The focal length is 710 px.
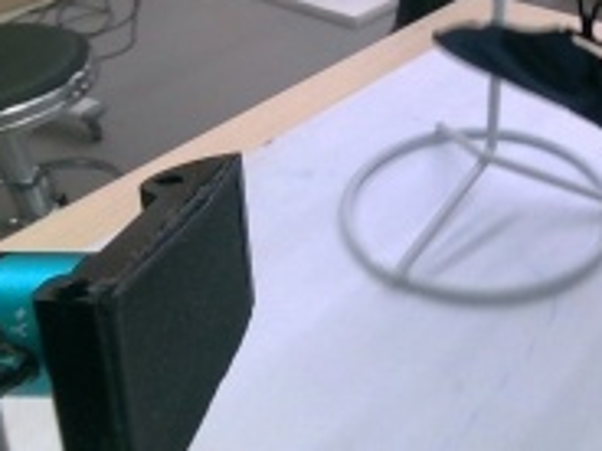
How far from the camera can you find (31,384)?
0.257 ft

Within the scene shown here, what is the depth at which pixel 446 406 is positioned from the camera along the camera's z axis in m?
0.26

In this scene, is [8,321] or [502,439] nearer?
[8,321]

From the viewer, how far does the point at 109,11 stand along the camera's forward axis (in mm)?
2376

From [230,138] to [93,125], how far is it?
133.7 cm

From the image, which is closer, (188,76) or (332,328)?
(332,328)

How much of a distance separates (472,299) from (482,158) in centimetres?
9.5

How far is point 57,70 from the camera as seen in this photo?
1062 millimetres

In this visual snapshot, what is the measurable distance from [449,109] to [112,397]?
382 mm

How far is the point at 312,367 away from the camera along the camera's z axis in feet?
0.94

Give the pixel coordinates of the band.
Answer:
(600,83)

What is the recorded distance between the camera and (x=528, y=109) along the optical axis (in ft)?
1.35

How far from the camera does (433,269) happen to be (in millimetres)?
320

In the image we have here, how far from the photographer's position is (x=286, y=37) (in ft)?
6.76

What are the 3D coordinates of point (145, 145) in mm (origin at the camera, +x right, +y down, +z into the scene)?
(-339, -184, 1686)

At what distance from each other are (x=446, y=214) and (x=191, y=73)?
169.3cm

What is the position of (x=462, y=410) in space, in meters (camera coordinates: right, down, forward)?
(0.060, 0.068, 0.260)

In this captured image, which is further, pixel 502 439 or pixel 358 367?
pixel 358 367
